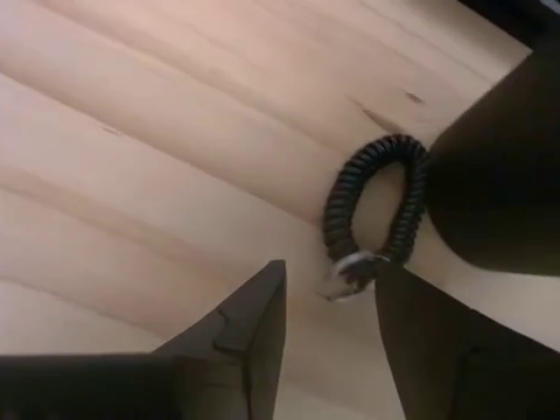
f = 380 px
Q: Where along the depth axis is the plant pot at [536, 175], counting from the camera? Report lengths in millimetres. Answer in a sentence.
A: That's 99mm.
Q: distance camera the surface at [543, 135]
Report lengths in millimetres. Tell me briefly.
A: Looks like 96mm.
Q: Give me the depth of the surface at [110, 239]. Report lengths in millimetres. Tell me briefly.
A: Approximately 119mm.
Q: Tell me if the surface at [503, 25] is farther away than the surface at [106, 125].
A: yes
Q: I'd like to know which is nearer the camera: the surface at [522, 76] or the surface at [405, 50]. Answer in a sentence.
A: It looks like the surface at [522, 76] is nearer.
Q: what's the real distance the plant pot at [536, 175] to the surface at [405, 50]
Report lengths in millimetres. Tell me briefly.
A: Best guess: 92mm.
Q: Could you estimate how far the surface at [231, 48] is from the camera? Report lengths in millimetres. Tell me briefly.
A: Around 143mm.
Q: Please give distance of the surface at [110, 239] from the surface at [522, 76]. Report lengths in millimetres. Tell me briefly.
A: approx 133mm
